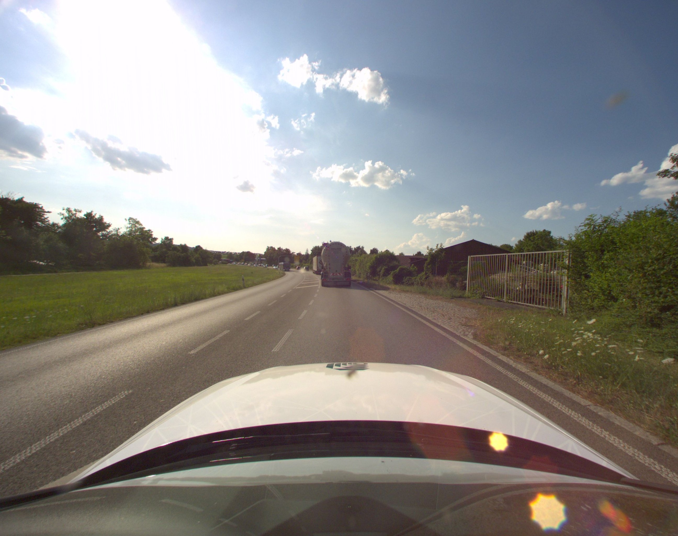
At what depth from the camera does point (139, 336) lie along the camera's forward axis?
19.7ft

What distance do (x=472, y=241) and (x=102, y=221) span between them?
83326 mm

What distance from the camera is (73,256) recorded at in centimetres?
5460

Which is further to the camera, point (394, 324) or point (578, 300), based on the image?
point (578, 300)

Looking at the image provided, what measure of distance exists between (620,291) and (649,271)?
1060mm

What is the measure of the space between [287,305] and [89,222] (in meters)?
75.5

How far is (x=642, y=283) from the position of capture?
5.41m

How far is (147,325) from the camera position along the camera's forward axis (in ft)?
23.8

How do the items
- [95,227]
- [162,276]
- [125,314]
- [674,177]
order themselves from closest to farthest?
[125,314] → [674,177] → [162,276] → [95,227]

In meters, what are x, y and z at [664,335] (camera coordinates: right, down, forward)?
(5.98, 1.26, 4.74)

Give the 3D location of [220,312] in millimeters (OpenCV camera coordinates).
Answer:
(-4347, 1616, 8961)

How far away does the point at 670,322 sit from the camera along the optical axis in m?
4.78

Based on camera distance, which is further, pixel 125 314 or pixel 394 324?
pixel 125 314

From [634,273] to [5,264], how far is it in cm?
6199

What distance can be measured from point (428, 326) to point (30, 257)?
6080 cm

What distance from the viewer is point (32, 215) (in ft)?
141

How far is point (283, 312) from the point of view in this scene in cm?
885

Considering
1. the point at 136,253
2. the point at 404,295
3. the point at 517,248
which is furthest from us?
the point at 517,248

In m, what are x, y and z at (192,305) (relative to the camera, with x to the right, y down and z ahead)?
(-6.70, 1.70, 11.27)

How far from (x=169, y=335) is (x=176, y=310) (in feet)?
15.3

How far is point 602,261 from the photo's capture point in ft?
27.3

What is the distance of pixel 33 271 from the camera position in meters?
37.9

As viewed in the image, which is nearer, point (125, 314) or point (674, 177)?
point (125, 314)
